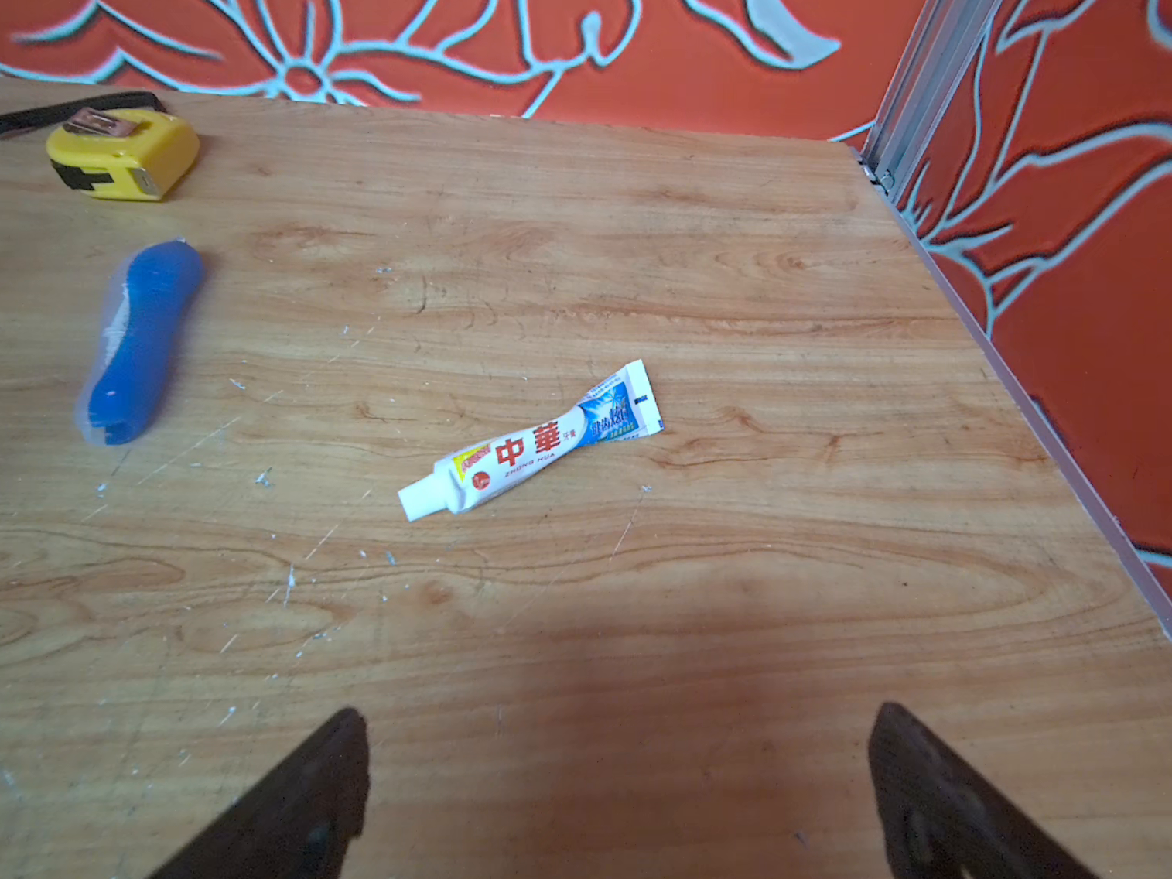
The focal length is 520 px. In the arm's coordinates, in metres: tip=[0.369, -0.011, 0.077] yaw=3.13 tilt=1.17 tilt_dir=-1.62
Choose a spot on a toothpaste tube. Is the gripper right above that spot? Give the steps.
Toothpaste tube: pixel (613, 415)
Where the gripper would land: (598, 793)
Error right in the image ≈ 0.000 m
Error up in the image ≈ 0.115 m
Image right, in the arm's axes = (cos(yaw), sin(yaw)) = (cos(3.13), sin(3.13)) = (-1.000, 0.012)
Image up, in the arm's axes = (-sin(yaw), cos(yaw)) = (-0.012, -1.000)
Move = error right * image right + error up * image up = 0.000 * (-1.000, 0.012) + 0.115 * (-0.012, -1.000) = (-0.001, -0.115) m
New position = tip + move = (0.369, -0.011) + (-0.001, -0.115) = (0.368, -0.126) m
Length of the move = sqrt((-0.001)^2 + (-0.115)^2) = 0.115 m
Lined up (within 0.02 m)? 0.115 >= 0.02, so no
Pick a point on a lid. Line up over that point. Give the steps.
Lid: pixel (422, 498)
Where the gripper would land: (598, 793)
Error right in the image ≈ -0.065 m
Error up in the image ≈ 0.076 m
Image right, in the arm's axes = (cos(yaw), sin(yaw)) = (cos(3.13), sin(3.13)) = (-1.000, 0.012)
Image up, in the arm's axes = (-sin(yaw), cos(yaw)) = (-0.012, -1.000)
Move = error right * image right + error up * image up = -0.065 * (-1.000, 0.012) + 0.076 * (-0.012, -1.000) = (0.064, -0.077) m
New position = tip + move = (0.369, -0.011) + (0.064, -0.077) = (0.433, -0.088) m
Length of the move = sqrt(0.064^2 + (-0.077)^2) = 0.100 m
Lined up before moving (within 0.02 m)? 0.100 >= 0.02, so no
